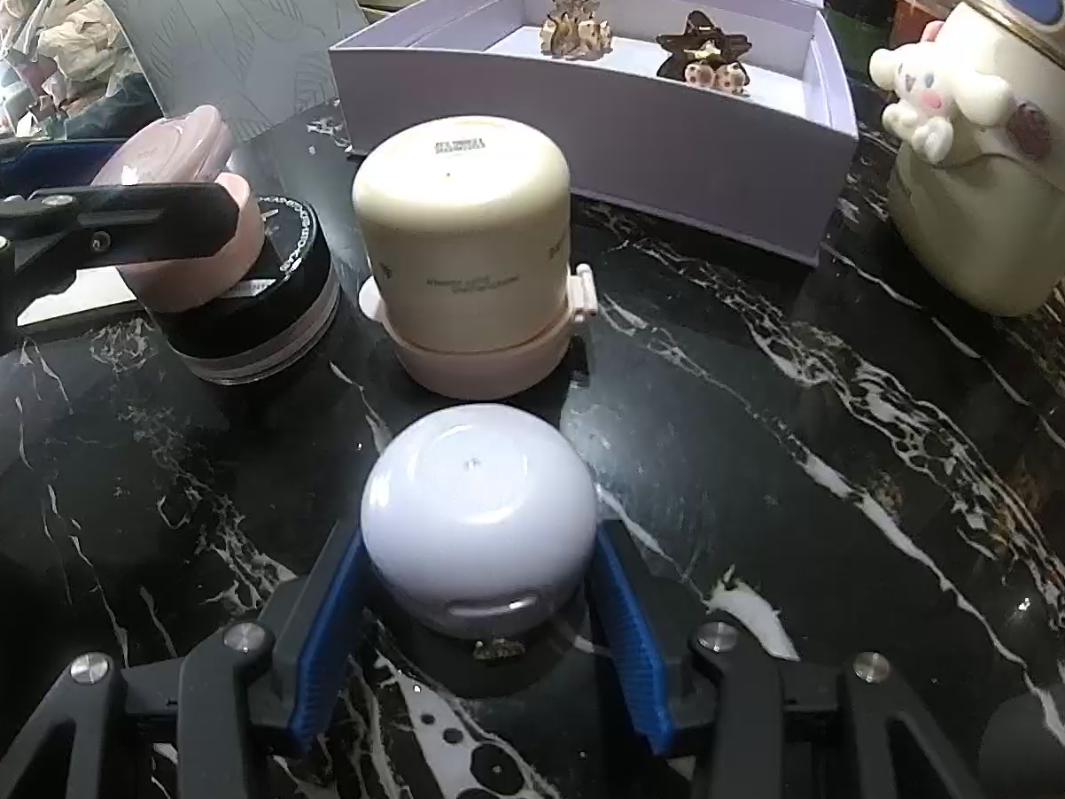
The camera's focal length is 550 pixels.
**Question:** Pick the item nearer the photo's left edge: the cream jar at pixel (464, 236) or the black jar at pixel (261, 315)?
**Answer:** The black jar

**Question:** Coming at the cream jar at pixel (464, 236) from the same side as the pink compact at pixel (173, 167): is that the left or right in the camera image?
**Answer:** Left

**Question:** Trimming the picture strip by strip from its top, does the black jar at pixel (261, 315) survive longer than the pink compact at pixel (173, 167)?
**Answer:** Yes

